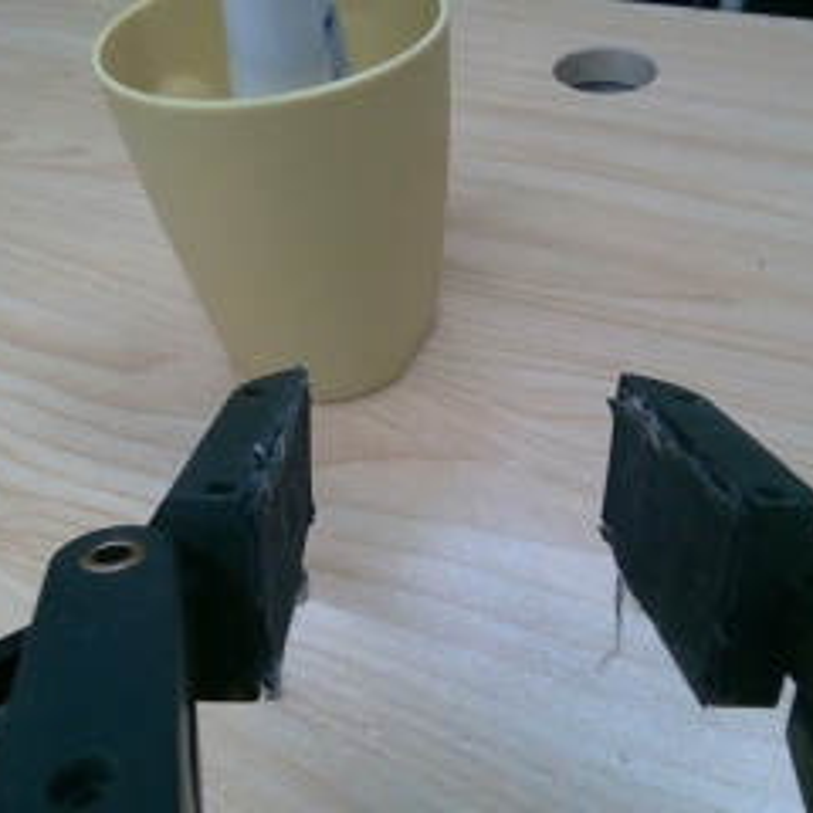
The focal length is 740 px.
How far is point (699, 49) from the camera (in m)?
0.367
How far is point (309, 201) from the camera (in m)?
0.167
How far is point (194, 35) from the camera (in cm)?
20.5
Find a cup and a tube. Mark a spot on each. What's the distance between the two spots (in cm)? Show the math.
Cup: pixel (286, 191), depth ~ 16.4 cm
Tube: pixel (282, 42), depth ~ 14.9 cm
Gap in the image plane ~ 2.6 cm
Depth gap = 16.4 - 14.9 = 1.5 cm
Straight-line distance = sqrt(gap in the image plane**2 + depth gap**2) = sqrt(2.6**2 + 1.5**2) = 3.0 cm
